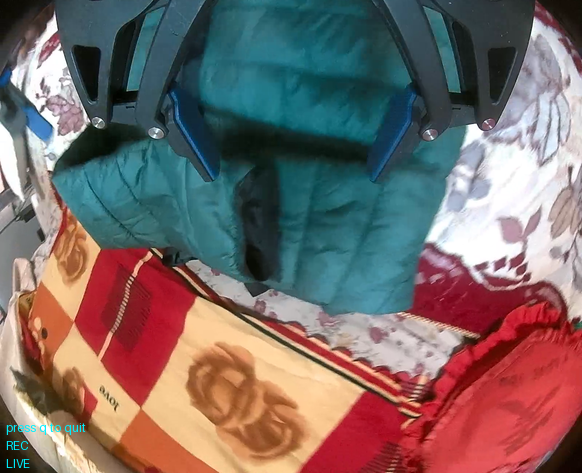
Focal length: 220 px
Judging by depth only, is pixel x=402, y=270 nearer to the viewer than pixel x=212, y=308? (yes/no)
Yes
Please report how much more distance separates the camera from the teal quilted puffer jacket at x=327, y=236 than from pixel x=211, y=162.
Around 7.5 cm, I think.
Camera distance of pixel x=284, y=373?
Approximately 26.3 cm.
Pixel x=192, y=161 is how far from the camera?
It's 9.1 cm away.
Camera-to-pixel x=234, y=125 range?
Somewhere near 16.0 cm.
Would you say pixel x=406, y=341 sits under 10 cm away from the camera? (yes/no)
No
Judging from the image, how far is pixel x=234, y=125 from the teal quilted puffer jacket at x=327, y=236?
Estimated: 11.7 cm.
